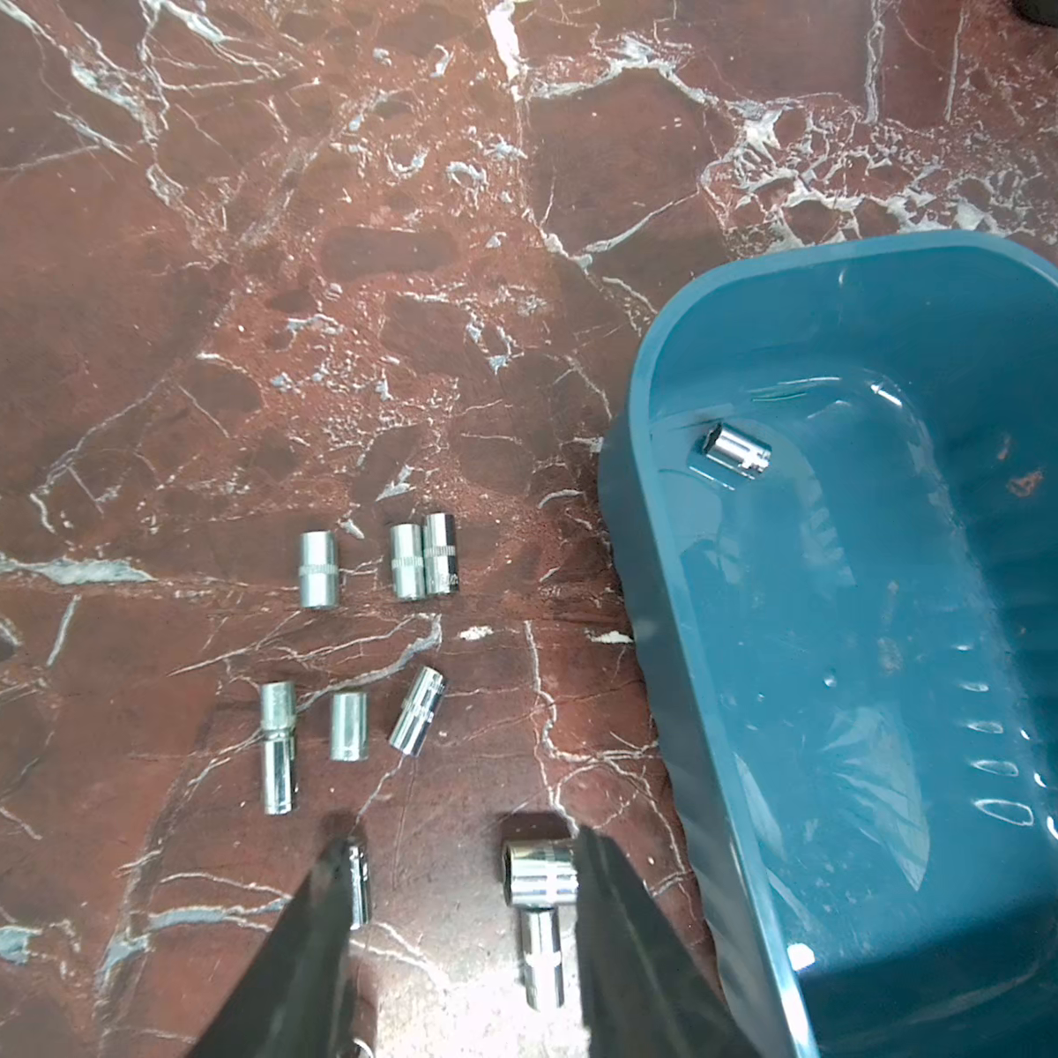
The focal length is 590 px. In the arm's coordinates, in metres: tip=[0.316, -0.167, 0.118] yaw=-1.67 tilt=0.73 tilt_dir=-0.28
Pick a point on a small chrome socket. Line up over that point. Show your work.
Small chrome socket: at (425, 692)
Spot straight below the gripper: (419, 771)
Error right in the image: about 0.001 m
Error up in the image: about 0.023 m
Image right, in the arm's axes = (cos(yaw), sin(yaw)) = (cos(-1.67), sin(-1.67)) = (-0.099, -0.995)
Image up, in the arm's axes = (-sin(yaw), cos(yaw)) = (0.995, -0.099)
Move = error right * image right + error up * image up = 0.001 * (-0.099, -0.995) + 0.023 * (0.995, -0.099) = (0.023, -0.003) m
Goal = tip + move = (0.316, -0.167) + (0.023, -0.003) = (0.339, -0.170) m
Distance to move = sqrt(0.023^2 + (-0.003)^2) = 0.023 m
Lined up before the move (within 0.02 m)? 0.023 >= 0.02, so no
